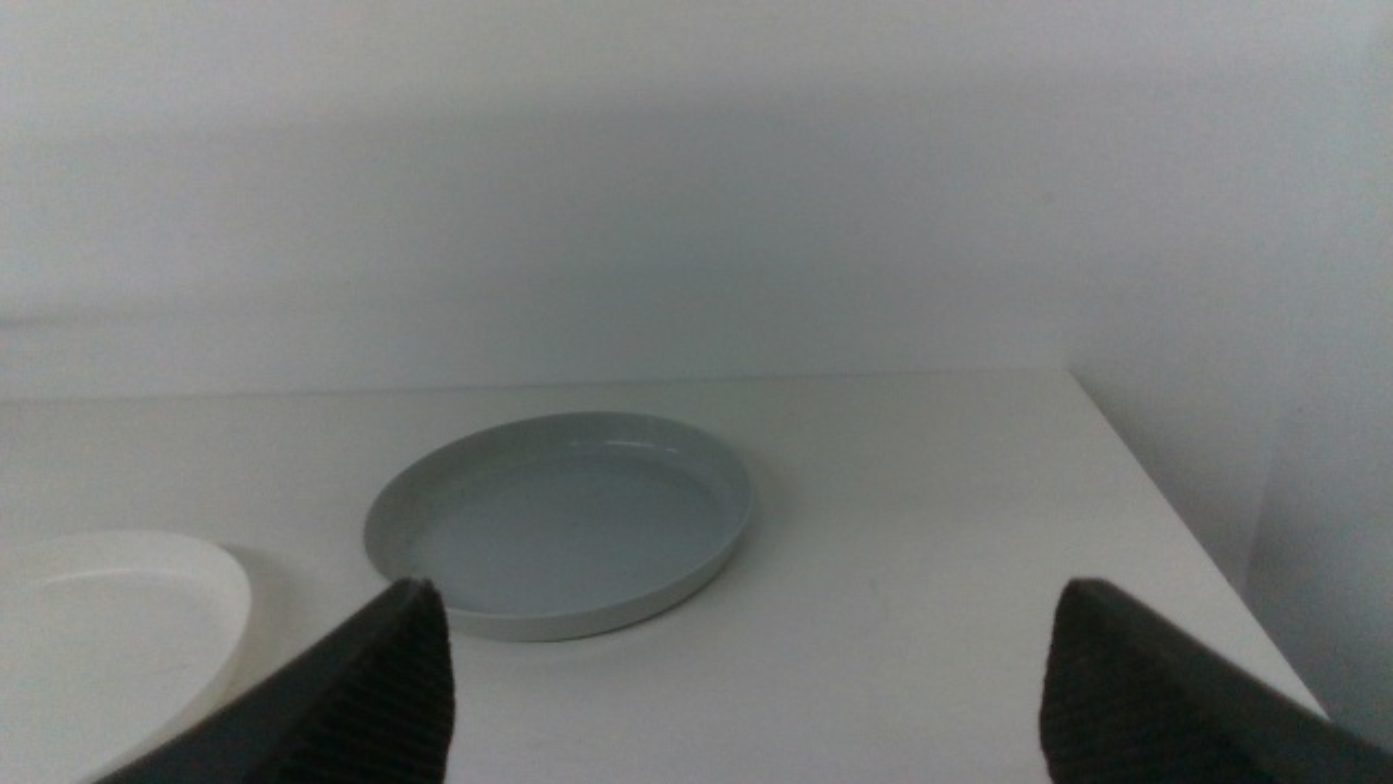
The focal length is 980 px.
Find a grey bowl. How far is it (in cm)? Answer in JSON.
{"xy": [562, 519], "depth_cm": 49.4}
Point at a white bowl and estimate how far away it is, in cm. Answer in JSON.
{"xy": [88, 632], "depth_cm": 42.7}
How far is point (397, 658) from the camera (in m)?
0.100
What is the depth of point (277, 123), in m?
0.601
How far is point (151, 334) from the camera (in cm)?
66.5
